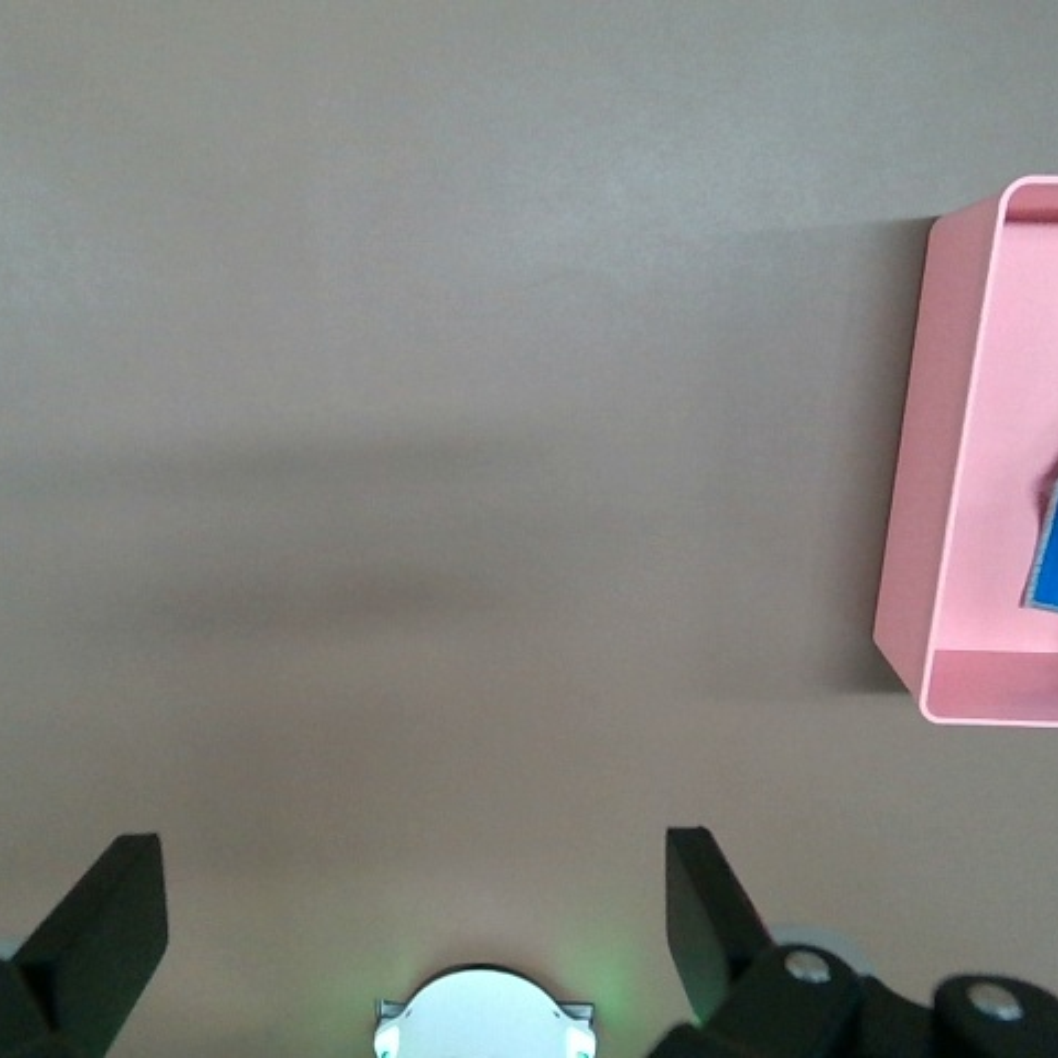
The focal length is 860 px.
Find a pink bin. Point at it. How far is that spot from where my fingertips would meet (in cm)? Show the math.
Where the fingertips would meet: at (418, 843), depth ≈ 16.4 cm
Pink bin: at (1045, 329), depth ≈ 56.2 cm
Ahead = object depth - fingertip depth = 56.2 - 16.4 = 39.8 cm
Right of the fingertips ≈ 39.0 cm
Down from the fingertips ≈ -19.5 cm
Total distance = √(ahead² + right² + down²) = √(39.8² + 39.0² + (-19.5)²) = 59.0 cm
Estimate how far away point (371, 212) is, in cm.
56.9
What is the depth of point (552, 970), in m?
0.718
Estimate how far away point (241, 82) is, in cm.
55.2
